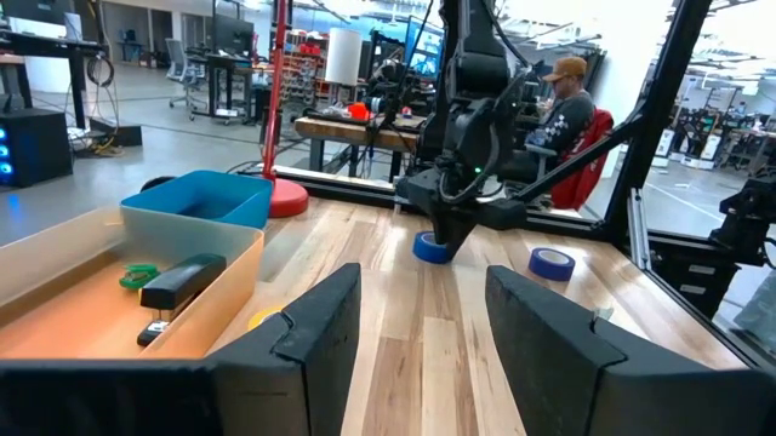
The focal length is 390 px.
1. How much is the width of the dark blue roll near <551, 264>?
2.4 inches, roughly.
